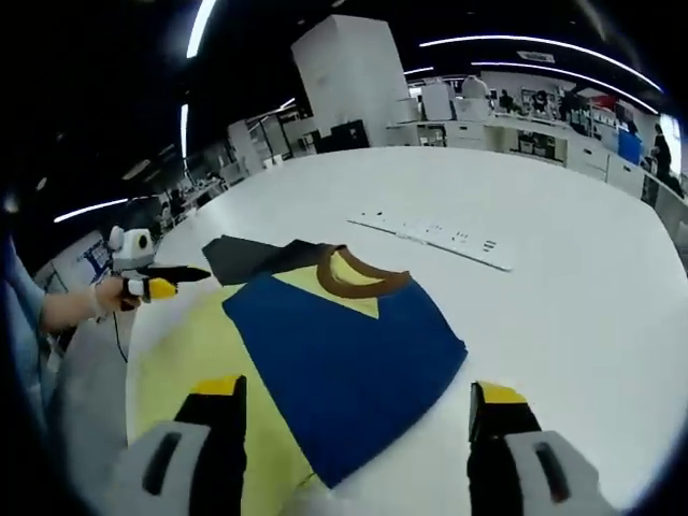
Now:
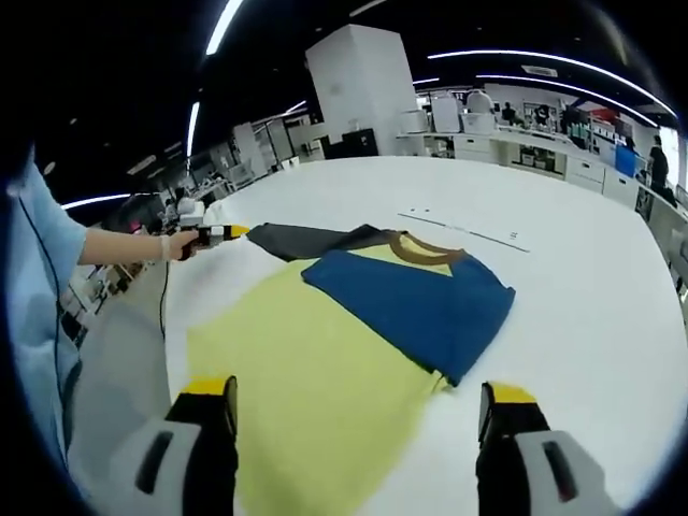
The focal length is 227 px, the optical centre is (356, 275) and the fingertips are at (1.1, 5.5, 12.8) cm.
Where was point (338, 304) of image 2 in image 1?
[244, 346]
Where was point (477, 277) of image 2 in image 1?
[414, 320]
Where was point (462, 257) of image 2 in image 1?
[403, 285]
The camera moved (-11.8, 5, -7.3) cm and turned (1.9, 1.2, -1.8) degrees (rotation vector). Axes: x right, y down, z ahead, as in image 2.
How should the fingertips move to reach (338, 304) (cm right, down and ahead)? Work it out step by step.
In image 1: (244, 346)
Lens distortion: too large to triangulate
Estimated depth ≈ 30.8 cm
Right of the camera = (x − centre x) × depth / focal length = (338 − 356) × 30.8 / 227 = -2.4 cm
Down from the camera = (y − centre y) × depth / focal length = (304 − 275) × 30.8 / 227 = 3.9 cm
From the fingertips = (right, down, depth) − fingertips = (-2.4, 3.9, 30.8) − (1.1, 5.5, 12.8) = (-3.5, -1.6, 18.0) cm
Between the fingers? no
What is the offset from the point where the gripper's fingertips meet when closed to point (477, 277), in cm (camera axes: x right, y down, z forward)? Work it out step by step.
In image 1: (414, 320)
Lens distortion: too large to triangulate
Estimated depth ≈ 28.1 cm
Right of the camera ≈ 16.7 cm
Down from the camera ≈ 0.3 cm
From the fingertips = (right, down, depth) − fingertips = (16.7, 0.3, 28.1) − (1.1, 5.5, 12.8) = (15.6, -5.2, 15.3) cm
Between the fingers? no
